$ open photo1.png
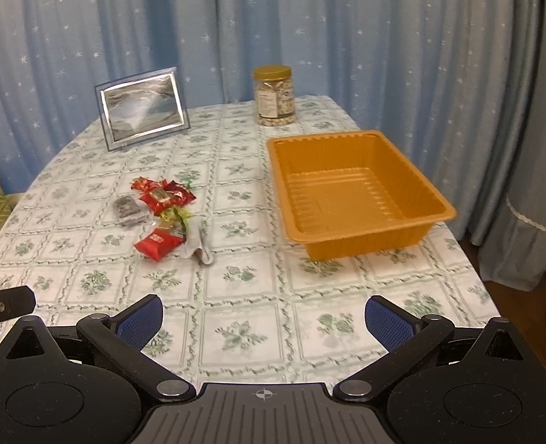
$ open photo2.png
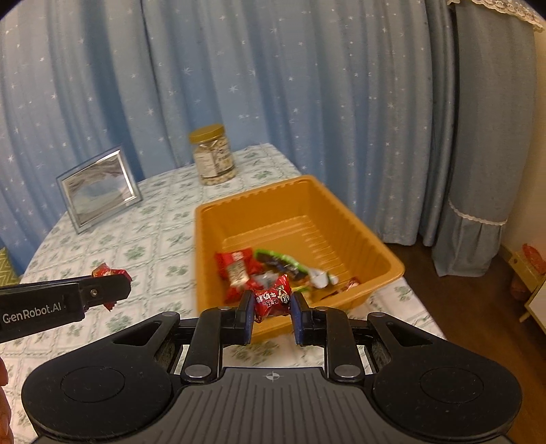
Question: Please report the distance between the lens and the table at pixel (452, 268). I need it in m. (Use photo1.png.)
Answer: Approximately 0.354 metres

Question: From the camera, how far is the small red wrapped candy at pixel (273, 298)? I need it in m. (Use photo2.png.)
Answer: Approximately 0.142 metres

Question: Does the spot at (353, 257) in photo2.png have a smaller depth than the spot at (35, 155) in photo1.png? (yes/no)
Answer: Yes

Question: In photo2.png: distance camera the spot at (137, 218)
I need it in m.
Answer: Approximately 0.569 metres

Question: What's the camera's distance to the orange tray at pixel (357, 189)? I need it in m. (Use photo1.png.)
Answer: Approximately 0.510 metres

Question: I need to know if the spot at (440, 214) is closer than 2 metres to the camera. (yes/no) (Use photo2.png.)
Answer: Yes

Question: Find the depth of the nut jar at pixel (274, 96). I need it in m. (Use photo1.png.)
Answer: Approximately 0.698 metres

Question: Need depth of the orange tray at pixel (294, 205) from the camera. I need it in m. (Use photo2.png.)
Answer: Approximately 0.448 metres

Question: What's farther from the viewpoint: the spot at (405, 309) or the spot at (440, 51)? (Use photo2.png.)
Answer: The spot at (440, 51)

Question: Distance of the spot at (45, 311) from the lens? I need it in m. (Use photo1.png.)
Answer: Approximately 0.329 metres

